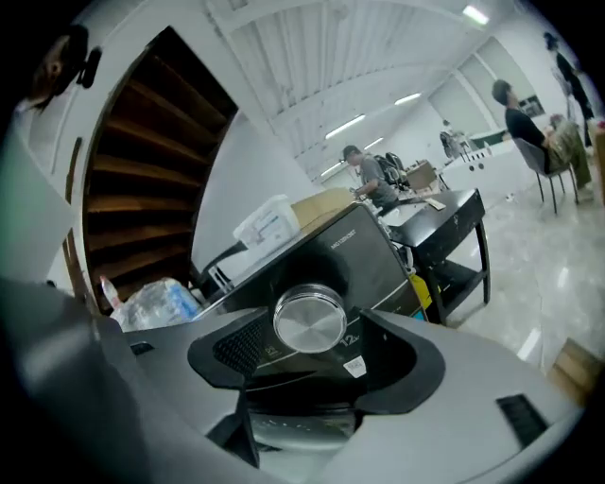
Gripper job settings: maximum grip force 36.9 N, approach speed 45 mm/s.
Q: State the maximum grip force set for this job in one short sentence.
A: The maximum grip force is set to 36.9 N.
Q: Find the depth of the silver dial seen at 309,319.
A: 0.4 feet
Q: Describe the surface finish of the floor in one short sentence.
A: The floor is pale, smooth and shiny, with light reflecting off it.
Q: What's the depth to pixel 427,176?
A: 9.9 feet
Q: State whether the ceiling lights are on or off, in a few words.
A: switched on
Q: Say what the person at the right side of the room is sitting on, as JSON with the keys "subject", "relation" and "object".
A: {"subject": "person", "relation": "on", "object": "chair"}
